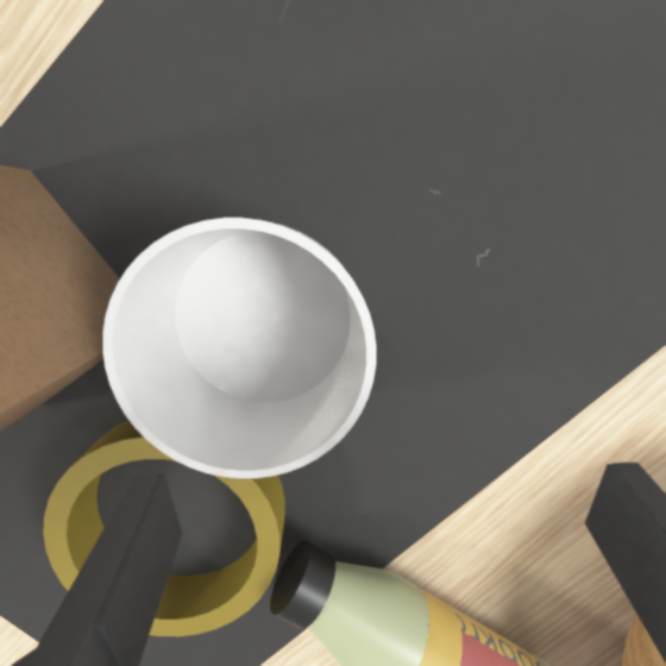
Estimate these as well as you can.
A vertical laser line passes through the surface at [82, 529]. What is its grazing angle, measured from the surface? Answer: approx. 0°
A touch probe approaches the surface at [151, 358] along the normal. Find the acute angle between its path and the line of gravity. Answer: approx. 87°
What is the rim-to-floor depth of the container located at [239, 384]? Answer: approx. 4.8 centimetres
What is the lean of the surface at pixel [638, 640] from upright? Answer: approx. 27°
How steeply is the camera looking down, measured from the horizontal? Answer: approx. 76°
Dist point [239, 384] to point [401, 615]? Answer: approx. 11.3 centimetres
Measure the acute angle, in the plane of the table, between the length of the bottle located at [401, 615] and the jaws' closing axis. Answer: approx. 37°
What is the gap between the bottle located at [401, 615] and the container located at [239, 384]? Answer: approx. 5.9 centimetres
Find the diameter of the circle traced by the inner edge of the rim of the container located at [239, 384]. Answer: approx. 7.2 centimetres
